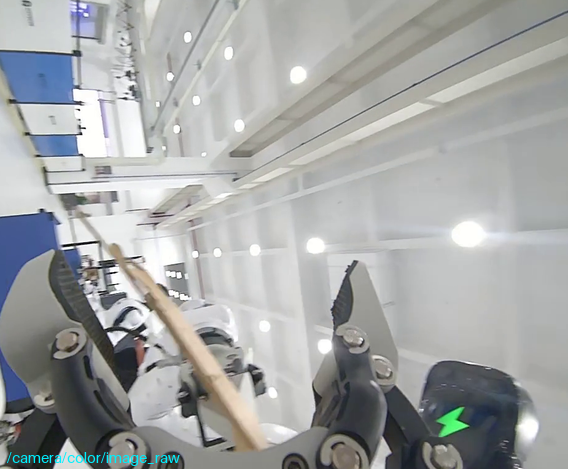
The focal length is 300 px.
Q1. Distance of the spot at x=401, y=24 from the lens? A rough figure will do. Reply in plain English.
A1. Somewhere near 3.6 meters.

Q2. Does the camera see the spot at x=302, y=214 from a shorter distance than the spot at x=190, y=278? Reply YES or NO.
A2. YES.

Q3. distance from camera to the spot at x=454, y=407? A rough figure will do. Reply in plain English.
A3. Close to 0.5 meters.

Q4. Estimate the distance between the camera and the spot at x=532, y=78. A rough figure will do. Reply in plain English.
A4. It's 3.0 meters away.

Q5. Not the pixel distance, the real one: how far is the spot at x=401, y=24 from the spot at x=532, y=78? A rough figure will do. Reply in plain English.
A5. Looks like 1.5 meters.

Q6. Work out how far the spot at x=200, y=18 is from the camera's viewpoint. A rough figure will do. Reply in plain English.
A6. Roughly 5.5 meters.

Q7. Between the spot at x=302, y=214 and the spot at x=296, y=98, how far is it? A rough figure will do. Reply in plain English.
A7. That's roughly 1.9 meters.

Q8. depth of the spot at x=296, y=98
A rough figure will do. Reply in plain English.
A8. Looks like 4.8 meters.

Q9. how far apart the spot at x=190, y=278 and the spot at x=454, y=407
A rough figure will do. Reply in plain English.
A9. Somewhere around 7.7 meters.

